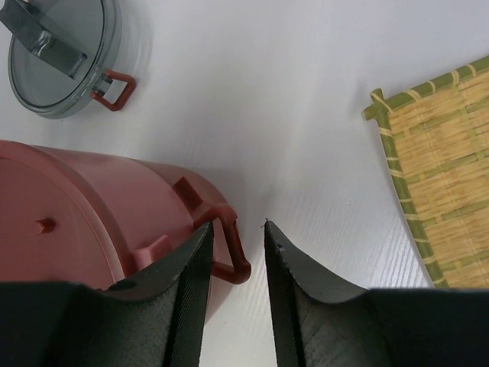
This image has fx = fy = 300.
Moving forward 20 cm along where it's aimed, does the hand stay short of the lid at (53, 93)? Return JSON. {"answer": false}
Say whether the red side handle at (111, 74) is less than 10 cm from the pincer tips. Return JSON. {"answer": false}
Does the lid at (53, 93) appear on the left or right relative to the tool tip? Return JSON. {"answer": "left"}
